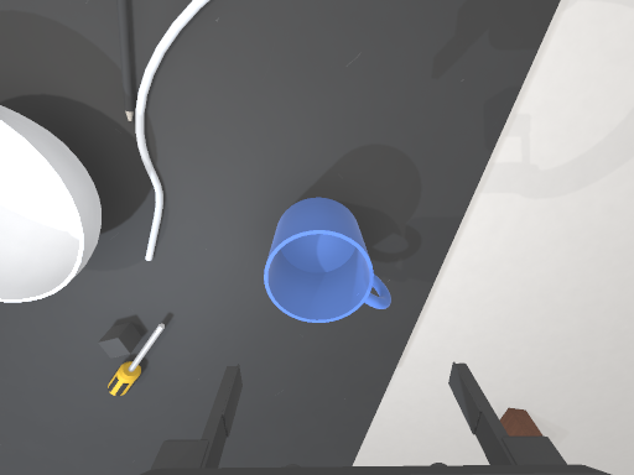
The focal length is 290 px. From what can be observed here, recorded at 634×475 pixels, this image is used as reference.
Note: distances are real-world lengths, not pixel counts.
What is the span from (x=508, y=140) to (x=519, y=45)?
1.12m

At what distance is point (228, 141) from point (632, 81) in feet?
5.05

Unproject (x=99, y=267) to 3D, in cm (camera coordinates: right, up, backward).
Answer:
(-22.7, -3.2, -30.7)

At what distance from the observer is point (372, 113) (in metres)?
0.25

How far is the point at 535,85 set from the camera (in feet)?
3.50

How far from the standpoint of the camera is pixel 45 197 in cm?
27.0

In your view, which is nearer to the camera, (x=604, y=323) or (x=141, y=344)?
(x=141, y=344)

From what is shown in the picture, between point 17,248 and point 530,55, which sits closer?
point 530,55

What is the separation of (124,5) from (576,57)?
1.41m

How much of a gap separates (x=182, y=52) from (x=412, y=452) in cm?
252.8

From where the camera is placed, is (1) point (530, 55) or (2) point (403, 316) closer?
(1) point (530, 55)

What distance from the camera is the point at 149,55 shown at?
0.745 feet

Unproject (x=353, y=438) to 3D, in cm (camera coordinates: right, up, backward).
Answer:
(5.4, -29.7, -43.4)

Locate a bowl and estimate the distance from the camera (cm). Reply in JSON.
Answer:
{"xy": [42, 212], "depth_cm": 27.6}

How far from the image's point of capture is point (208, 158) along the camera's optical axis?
0.26 metres

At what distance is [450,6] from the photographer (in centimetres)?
21.6

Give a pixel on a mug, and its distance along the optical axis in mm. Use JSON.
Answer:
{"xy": [321, 264], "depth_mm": 303}

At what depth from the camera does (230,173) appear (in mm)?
267

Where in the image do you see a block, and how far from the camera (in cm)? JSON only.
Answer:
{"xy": [120, 340], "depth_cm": 31.8}

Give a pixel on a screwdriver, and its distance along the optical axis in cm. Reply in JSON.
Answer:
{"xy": [131, 369], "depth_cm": 34.7}

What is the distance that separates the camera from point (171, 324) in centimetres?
34.0
